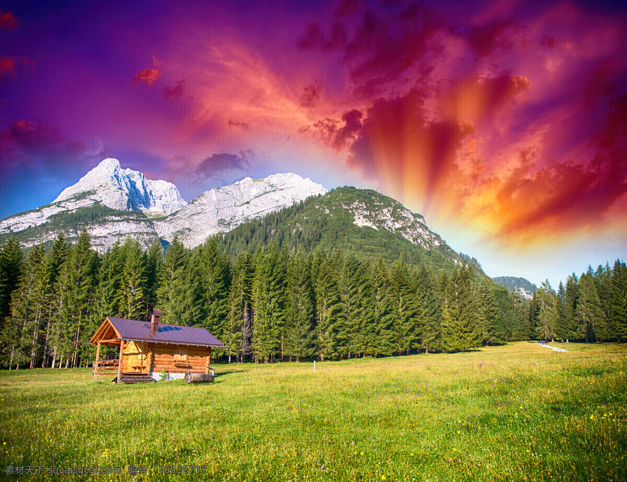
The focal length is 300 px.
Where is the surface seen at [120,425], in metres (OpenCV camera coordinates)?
(-6.67, 6.39, 10.32)

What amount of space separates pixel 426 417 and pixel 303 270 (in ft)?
156

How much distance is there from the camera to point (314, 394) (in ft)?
51.7

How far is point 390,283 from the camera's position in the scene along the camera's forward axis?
63.1 metres

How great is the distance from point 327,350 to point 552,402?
45193 mm

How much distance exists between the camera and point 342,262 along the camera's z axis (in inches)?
2504

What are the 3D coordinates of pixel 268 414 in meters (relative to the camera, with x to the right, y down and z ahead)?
(-1.75, 6.83, 11.68)

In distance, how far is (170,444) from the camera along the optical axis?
27.3ft

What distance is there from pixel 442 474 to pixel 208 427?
7326 millimetres

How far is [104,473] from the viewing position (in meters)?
6.48

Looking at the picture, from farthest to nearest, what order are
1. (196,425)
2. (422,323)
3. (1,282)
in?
(422,323), (1,282), (196,425)

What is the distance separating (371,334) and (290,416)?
157 ft

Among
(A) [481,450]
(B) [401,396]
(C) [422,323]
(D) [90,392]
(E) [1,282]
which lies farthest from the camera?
(C) [422,323]

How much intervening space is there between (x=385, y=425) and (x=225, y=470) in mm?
5317

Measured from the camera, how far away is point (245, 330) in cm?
5619

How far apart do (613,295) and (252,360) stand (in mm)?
90154

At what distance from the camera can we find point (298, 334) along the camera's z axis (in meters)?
52.0

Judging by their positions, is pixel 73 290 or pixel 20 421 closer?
pixel 20 421

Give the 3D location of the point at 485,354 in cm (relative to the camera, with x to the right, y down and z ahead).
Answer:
(2862, 1885, 4950)

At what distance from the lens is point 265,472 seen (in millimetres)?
6508

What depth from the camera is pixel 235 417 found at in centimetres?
1133

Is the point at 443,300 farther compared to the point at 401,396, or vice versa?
the point at 443,300

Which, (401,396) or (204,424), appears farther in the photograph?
(401,396)
